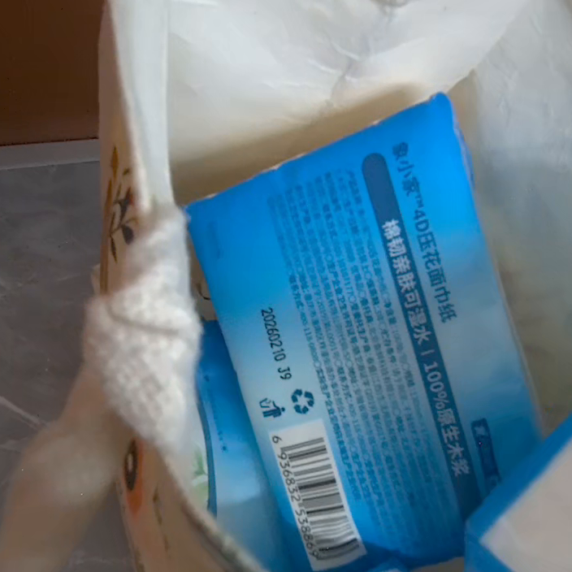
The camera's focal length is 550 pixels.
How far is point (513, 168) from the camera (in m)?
0.194
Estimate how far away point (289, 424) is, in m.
0.183
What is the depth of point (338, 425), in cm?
18.3
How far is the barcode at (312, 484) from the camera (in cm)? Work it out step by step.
Real size ≈ 4.9 cm
Edge pixels: (293, 425), (340, 565)
Size in pixels = √((340 − 293)² + (565 − 425)²) = 148 px
Distance from the camera = focal length × real size / size in pixels = 550 × 4.9 / 148 = 18.2 cm
